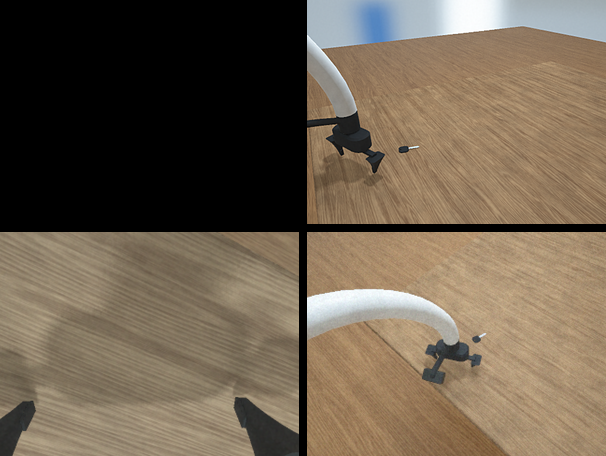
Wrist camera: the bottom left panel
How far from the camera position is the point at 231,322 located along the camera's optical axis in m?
0.141

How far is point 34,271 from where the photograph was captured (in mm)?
125

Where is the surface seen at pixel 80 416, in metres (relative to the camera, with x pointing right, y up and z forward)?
(-0.040, -0.042, 0.168)

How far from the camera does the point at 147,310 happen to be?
0.447ft

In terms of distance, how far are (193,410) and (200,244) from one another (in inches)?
3.69

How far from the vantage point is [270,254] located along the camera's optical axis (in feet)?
2.529

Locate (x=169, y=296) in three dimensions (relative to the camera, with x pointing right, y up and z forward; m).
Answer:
(0.009, 0.022, 0.133)

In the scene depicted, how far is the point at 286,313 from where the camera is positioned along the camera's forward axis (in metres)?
0.140

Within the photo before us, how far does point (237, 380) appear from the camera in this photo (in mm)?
159

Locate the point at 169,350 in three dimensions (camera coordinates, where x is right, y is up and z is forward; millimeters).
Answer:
(10, -3, 148)

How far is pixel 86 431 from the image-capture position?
0.174m

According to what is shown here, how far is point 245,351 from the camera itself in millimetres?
150

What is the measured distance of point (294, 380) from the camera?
16.0 cm
